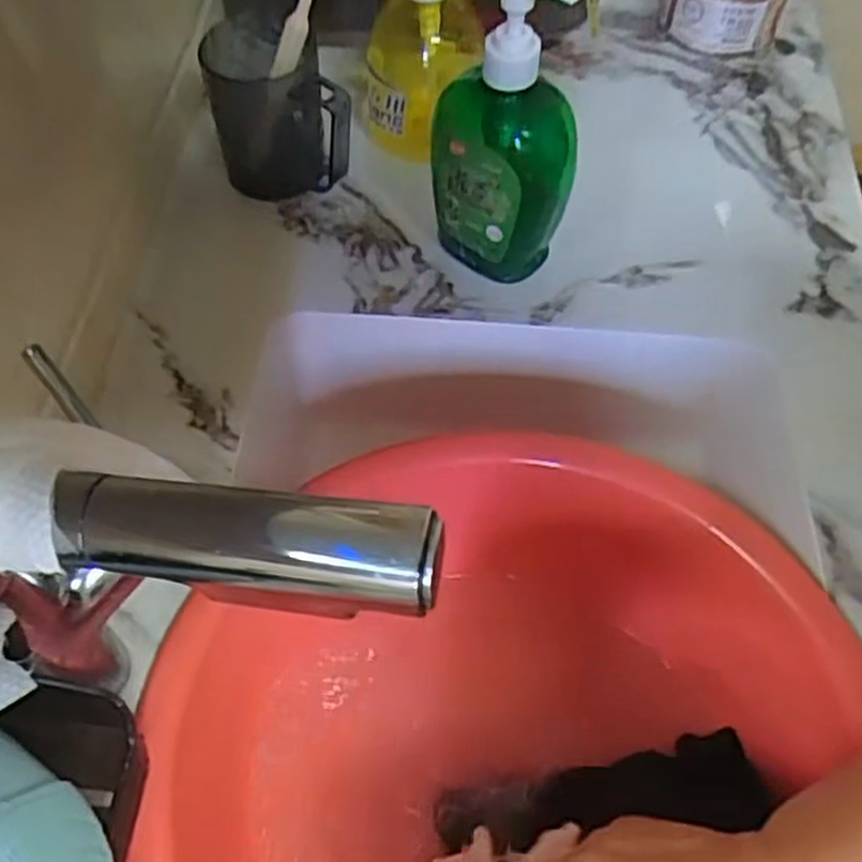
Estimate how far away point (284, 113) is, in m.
0.55
